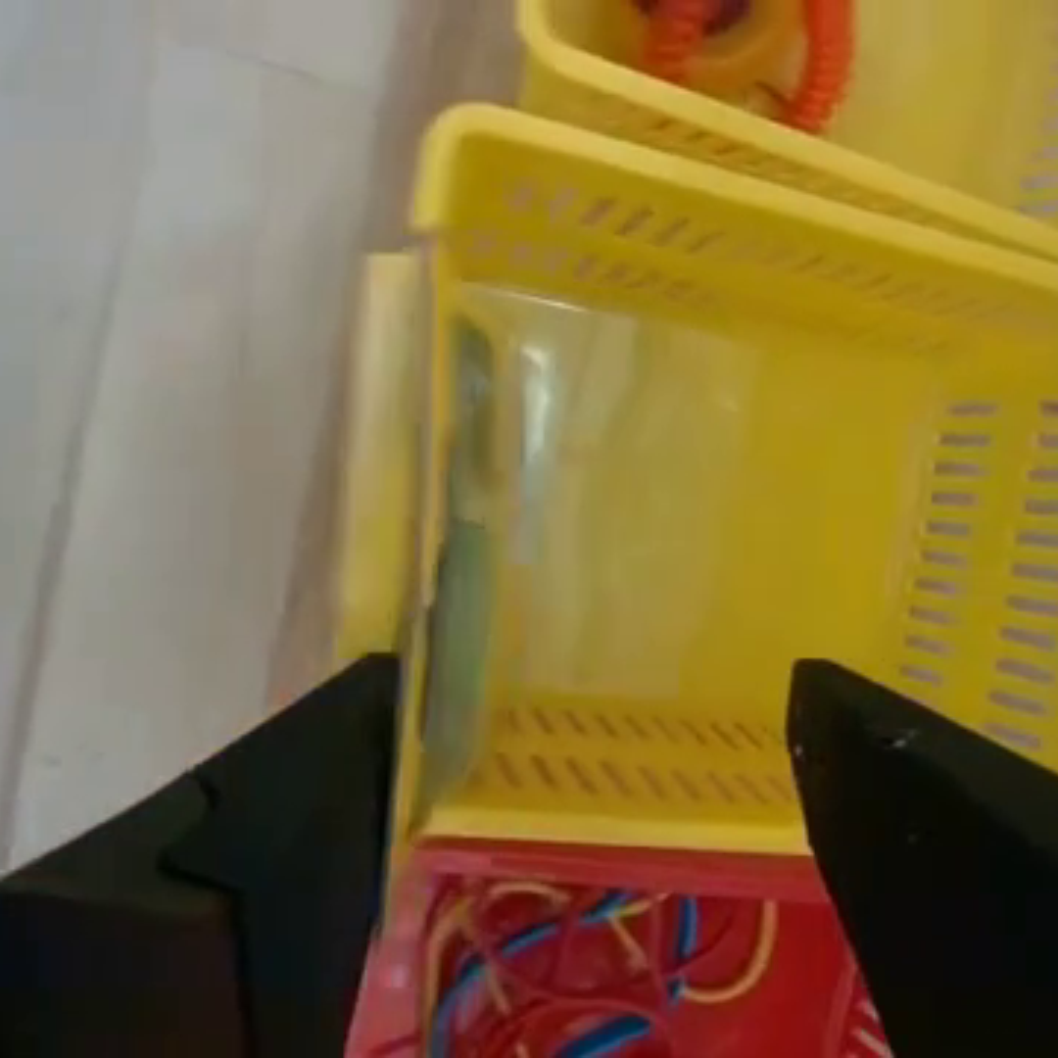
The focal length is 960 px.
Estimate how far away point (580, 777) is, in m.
0.18
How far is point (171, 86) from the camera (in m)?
0.18
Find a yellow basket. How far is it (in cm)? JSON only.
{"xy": [950, 412], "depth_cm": 22.8}
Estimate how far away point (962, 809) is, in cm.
7.2
